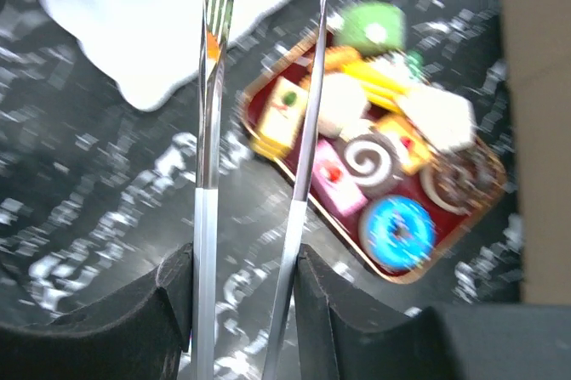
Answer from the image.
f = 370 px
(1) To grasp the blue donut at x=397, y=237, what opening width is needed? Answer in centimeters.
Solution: 7.1 centimeters, roughly.
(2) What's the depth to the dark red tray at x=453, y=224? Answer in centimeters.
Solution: The camera is 37.0 centimeters from the dark red tray at x=453, y=224.
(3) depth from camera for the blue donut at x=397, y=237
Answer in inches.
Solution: That's 13.5 inches.
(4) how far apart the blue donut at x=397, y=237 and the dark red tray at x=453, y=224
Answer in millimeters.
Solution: roughly 72 millimeters
